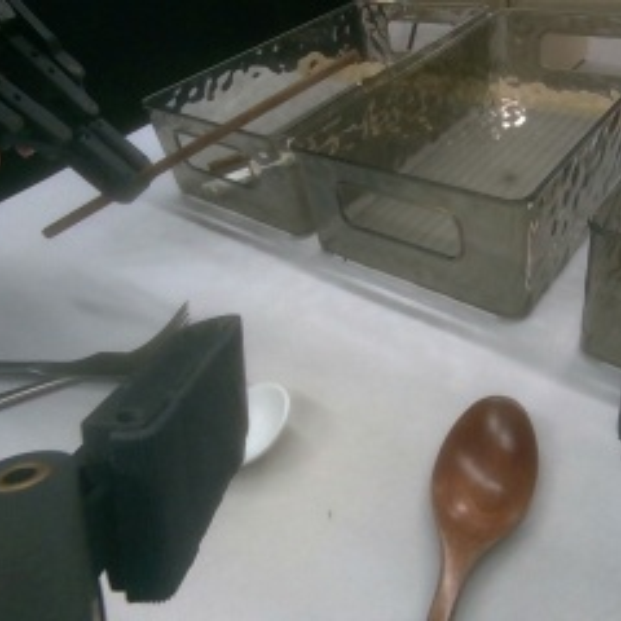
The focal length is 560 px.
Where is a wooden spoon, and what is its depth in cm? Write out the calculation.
Position in the image: (477, 498)
Endpoints: (432, 507), (528, 509)
Span in pixels = √((528 - 432)² + (509 - 507)²) = 96 px
True span ≈ 3.7 cm
Distance = focal length × true span / span in pixels = 560 × 3.7 / 96 = 21.6 cm
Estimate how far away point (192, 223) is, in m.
0.429
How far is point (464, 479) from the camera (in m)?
0.224
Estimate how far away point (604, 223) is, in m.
0.245
